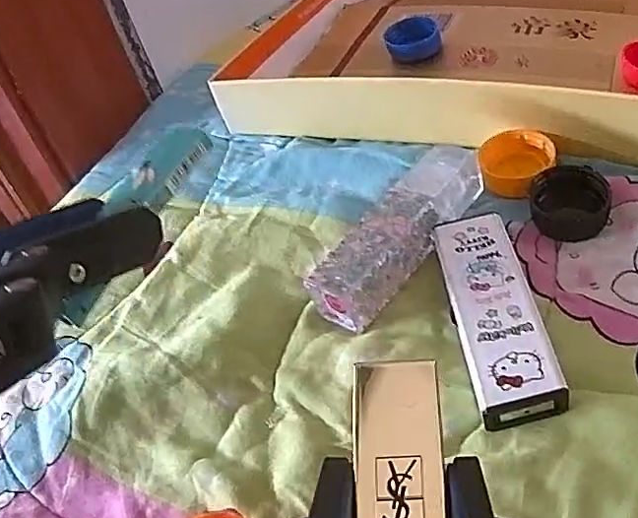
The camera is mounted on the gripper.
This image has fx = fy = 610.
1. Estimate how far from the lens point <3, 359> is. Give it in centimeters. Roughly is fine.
11 cm
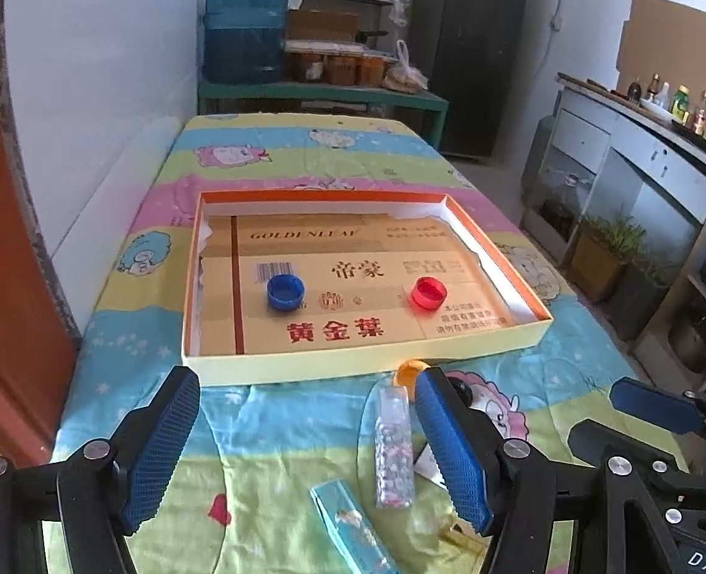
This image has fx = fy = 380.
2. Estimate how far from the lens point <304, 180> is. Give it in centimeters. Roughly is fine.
51 cm
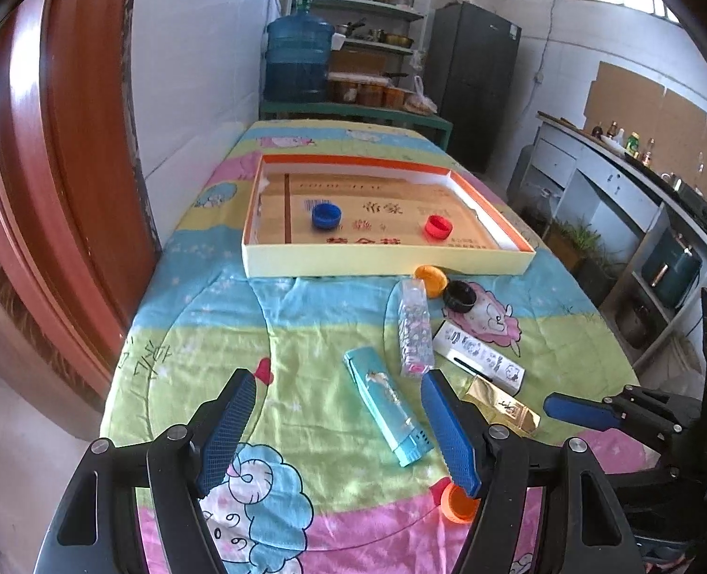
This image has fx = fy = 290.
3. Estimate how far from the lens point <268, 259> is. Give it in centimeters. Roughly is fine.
22 cm
